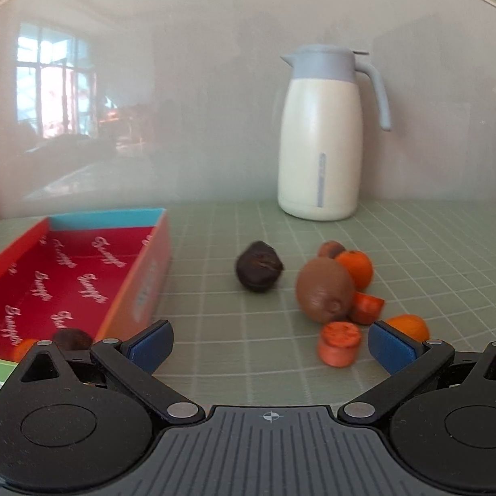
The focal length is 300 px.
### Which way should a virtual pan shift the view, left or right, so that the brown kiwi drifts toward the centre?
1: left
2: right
2: right

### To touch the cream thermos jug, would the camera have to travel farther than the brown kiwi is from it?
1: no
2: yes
2: yes

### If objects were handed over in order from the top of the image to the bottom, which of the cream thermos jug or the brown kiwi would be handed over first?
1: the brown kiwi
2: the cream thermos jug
2: the cream thermos jug

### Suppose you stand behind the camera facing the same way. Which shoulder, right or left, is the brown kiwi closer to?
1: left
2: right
2: right

